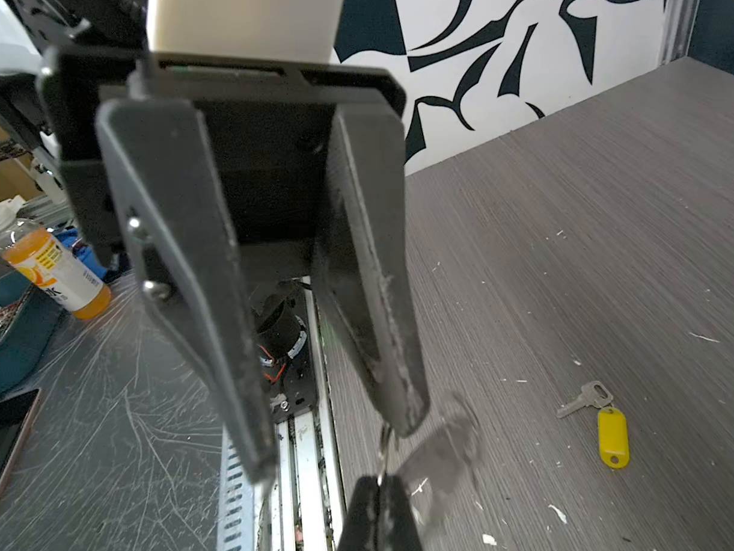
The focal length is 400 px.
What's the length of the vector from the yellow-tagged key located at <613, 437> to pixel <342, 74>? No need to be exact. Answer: 364 millimetres
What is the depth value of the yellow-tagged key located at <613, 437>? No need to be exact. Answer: 347 millimetres
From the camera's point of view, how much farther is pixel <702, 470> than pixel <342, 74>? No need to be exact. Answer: 183 millimetres
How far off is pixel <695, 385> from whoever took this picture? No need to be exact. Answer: 357 millimetres
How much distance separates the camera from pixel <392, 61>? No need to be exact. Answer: 646 millimetres
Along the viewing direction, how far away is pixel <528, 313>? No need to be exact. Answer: 454 millimetres
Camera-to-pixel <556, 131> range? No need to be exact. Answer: 650 millimetres
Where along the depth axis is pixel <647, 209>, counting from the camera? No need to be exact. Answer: 496 millimetres
